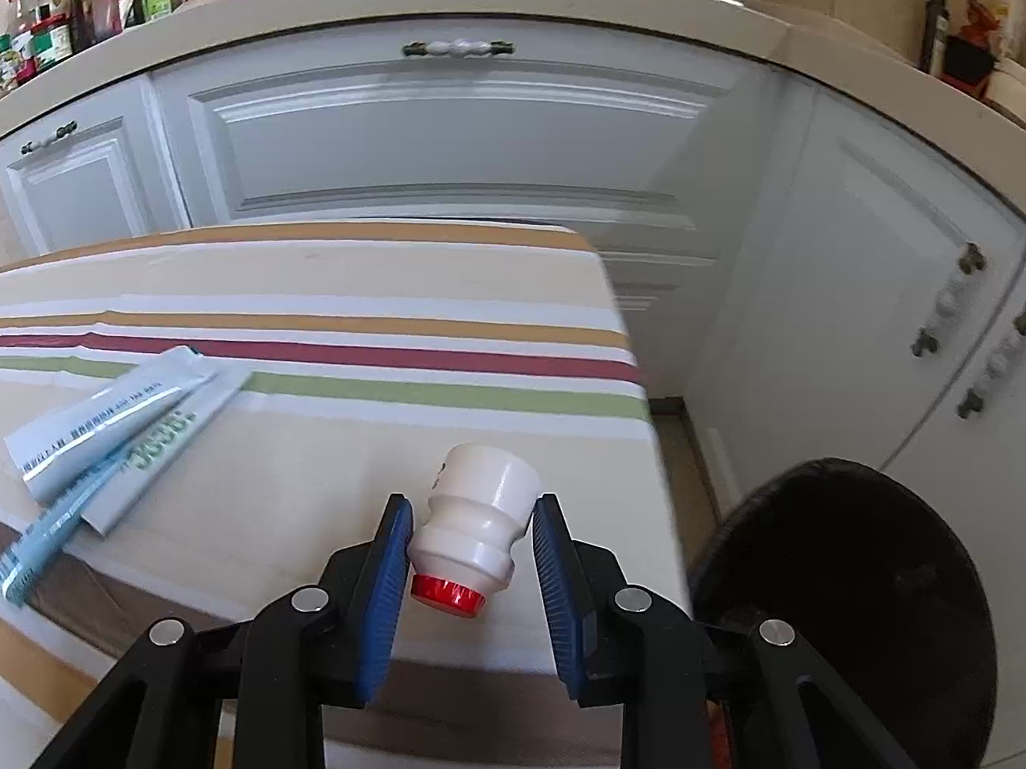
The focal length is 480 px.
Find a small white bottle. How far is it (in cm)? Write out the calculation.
Location: (477, 523)
Edge pixels: (444, 611), (500, 448)
Apparent size = √((500 − 444)² + (611 − 448)²) = 172 px
Real size ≈ 4.0 cm
Depth = focal length × real size ÷ apparent size = 480 × 4.0 ÷ 172 = 11.2 cm
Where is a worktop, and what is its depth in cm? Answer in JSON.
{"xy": [317, 277], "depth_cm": 24.5}
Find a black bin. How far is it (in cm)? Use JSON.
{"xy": [864, 590], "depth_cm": 25.0}
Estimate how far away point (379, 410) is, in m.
0.18
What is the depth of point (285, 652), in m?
0.06
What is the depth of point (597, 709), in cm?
10.6
